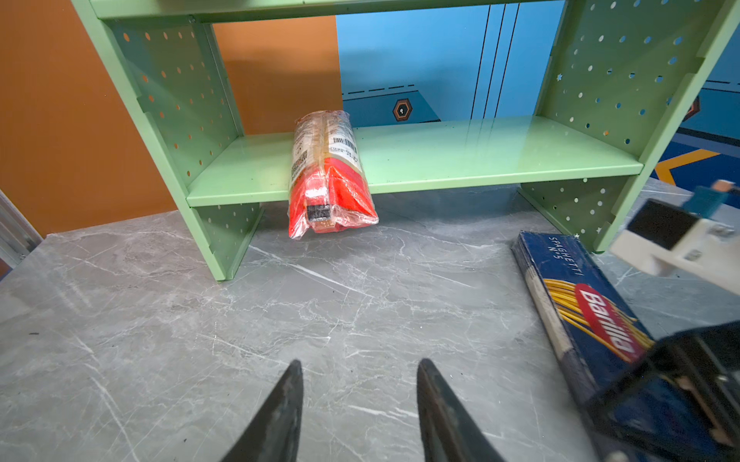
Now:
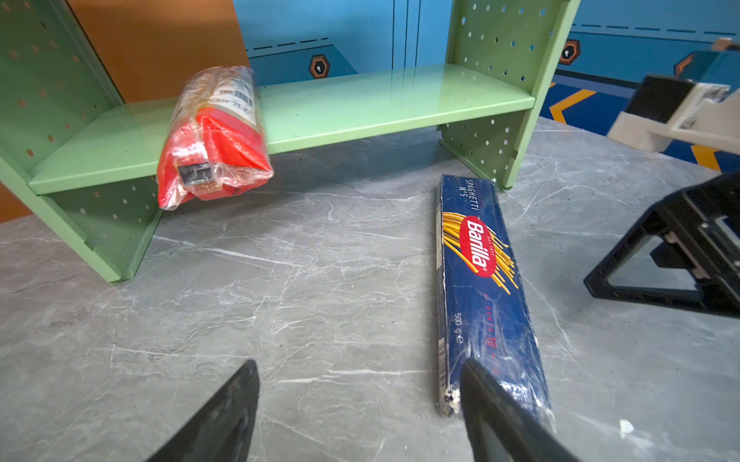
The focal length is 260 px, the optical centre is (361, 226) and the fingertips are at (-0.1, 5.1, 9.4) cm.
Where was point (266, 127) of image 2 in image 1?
[362, 169]
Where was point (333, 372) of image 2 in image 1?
[399, 410]
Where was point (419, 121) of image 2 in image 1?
[508, 177]
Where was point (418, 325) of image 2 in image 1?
[489, 384]
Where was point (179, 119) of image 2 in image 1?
[307, 164]
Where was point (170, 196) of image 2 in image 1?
[297, 228]
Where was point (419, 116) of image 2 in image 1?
[509, 173]
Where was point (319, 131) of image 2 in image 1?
[410, 178]
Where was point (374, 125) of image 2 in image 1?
[462, 177]
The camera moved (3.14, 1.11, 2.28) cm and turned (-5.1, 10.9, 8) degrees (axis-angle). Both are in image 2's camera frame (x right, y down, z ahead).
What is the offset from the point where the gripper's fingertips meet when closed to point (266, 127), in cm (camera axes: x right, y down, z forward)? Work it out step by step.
Same point in image 1: (362, 169)
Lens distortion: small
Without the rotation = (362, 169) rotated by (5.1, -10.9, -8) degrees = (301, 147)
Disparity in x = 301 - 266 = 35 px
Pixels from centre = 301 - 361 = -60 px
Depth = (focal length × move right - pixels from centre × move ahead) / disparity = (260 × 3.14 - (-60) × 2.28) / 35 = (816.4 - (-136.8)) / 35 = 953.2 / 35 = 27.2 cm
Right of the camera ≈ -9.9 cm
Down from the camera ≈ -9.7 cm
Offset = (right, down, depth) - fingertips = (-9.9, -9.7, 27.2) - (-0.1, 5.1, 9.4) = (-9.8, -14.8, 17.8) cm
Would the fingertips close on that exact spot? no
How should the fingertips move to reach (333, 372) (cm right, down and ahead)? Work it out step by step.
Same point in image 1: (399, 410)
Lens distortion: small
Without the rotation = (399, 410) rotated by (5.1, -10.9, -8) degrees = (371, 371)
Disparity in x = 371 - 333 = 38 px
Pixels from centre = 371 - 361 = 10 px
Depth = (focal length × move right - pixels from centre × move ahead) / disparity = (260 × 3.14 - 10 × 2.28) / 38 = (816.4 - 22.8) / 38 = 793.6 / 38 = 20.9 cm
Right of the camera ≈ -2.2 cm
Down from the camera ≈ 11.0 cm
Offset = (right, down, depth) - fingertips = (-2.2, 11.0, 20.9) - (-0.1, 5.1, 9.4) = (-2.1, 5.9, 11.5) cm
Would the fingertips close on that exact spot? no
